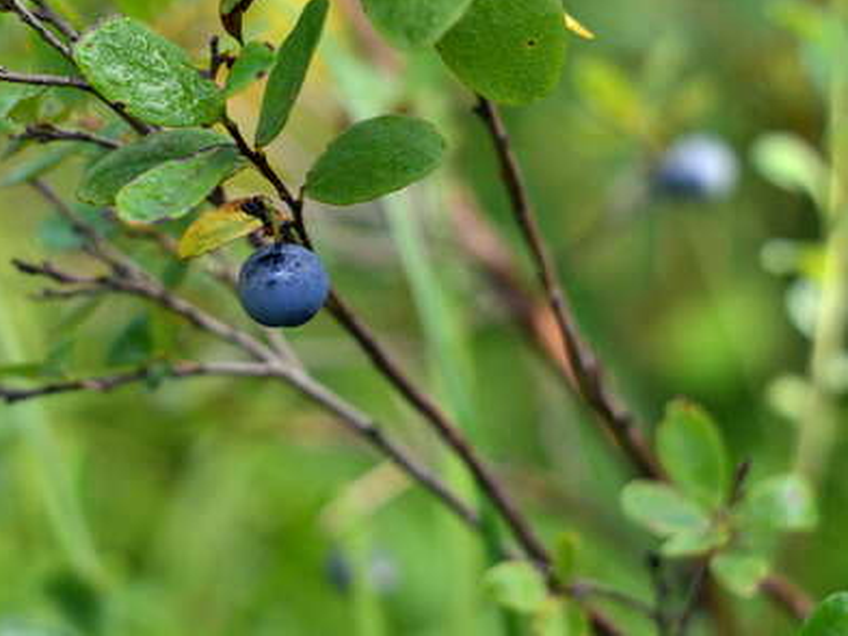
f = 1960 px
The distance from the camera to the blueberry seen at 284,286 is 18 cm.
The front-to-back separation from the brown stem seen at 559,303 back to pixel 803,392 is 7 cm.
In camera coordinates, pixel 124,65 has a depth of 17 cm.
